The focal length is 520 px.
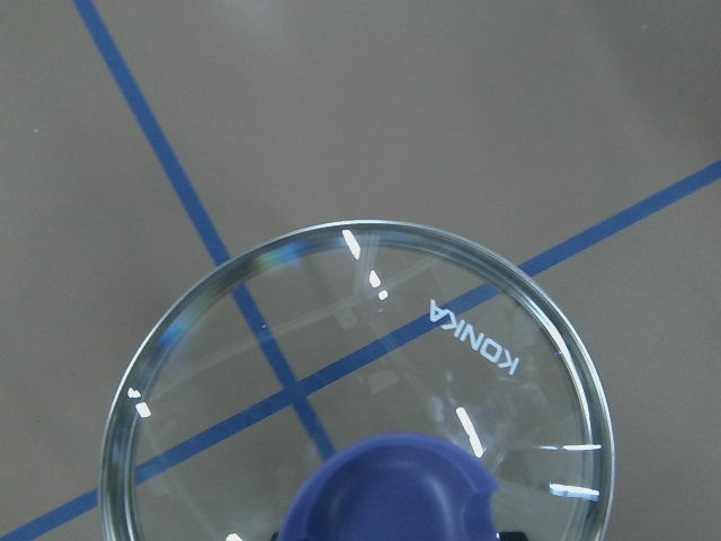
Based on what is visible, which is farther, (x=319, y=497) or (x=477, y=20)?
(x=477, y=20)

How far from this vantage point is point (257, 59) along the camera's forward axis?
0.30 meters

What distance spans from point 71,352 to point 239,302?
0.10 metres

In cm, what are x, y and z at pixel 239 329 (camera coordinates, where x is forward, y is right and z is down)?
(30.4, -7.0, 3.3)

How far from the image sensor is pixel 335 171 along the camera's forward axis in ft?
1.01

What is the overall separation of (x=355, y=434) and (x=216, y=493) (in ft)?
0.28

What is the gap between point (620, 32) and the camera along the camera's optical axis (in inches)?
12.29

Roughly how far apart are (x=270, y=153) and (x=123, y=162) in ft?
0.28

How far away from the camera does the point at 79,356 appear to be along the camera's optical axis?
0.996 ft

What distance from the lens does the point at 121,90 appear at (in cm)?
30.0

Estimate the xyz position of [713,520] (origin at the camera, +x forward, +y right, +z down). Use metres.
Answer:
(0.320, 0.218, 0.153)

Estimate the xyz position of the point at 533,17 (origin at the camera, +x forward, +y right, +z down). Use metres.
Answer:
(0.310, 0.103, -0.152)

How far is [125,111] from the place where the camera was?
300 millimetres

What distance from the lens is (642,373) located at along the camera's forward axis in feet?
1.04

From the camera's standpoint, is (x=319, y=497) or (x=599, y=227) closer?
(x=319, y=497)

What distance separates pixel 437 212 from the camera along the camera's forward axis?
0.31 meters

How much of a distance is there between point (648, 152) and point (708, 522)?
0.23 m

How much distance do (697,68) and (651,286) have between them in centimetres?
13.5

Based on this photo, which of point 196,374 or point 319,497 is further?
point 196,374

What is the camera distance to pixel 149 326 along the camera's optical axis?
0.30 meters

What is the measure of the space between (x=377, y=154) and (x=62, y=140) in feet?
0.59
